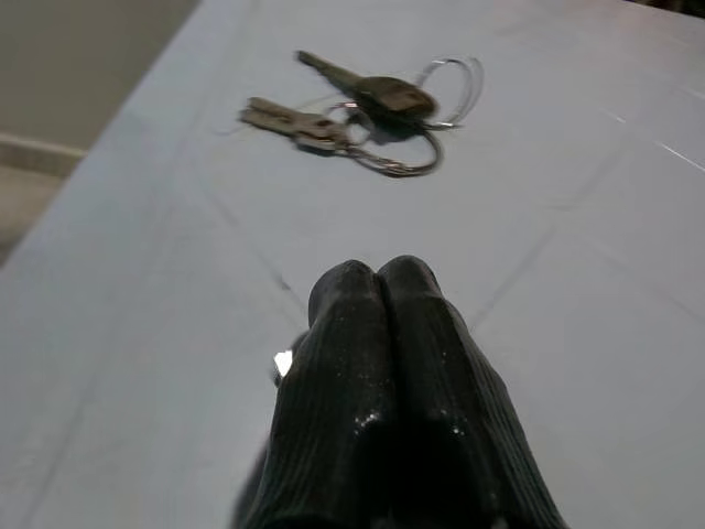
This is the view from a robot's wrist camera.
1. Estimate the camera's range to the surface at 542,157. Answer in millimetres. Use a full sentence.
The surface at 542,157 lies at roughly 188 millimetres from the camera.
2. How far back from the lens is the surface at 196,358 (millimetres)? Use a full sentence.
The distance between the lens and the surface at 196,358 is 99 millimetres.
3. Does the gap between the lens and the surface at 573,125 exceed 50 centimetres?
No.
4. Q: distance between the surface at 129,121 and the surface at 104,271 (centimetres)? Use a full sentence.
The segment joining the surface at 129,121 and the surface at 104,271 has a length of 6.9 centimetres.
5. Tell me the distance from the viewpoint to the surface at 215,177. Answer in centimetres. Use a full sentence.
From the viewpoint of this photo, the surface at 215,177 is 14.2 centimetres away.
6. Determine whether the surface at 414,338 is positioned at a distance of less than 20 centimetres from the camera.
Yes.
